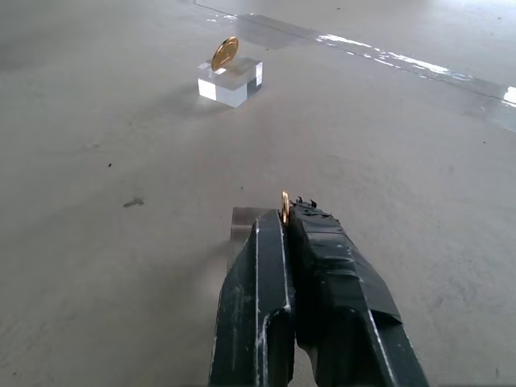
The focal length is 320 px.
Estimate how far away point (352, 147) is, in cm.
17.4
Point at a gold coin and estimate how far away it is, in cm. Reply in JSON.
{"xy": [226, 52], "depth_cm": 20.3}
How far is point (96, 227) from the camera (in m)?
0.136
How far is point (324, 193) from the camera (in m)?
0.149
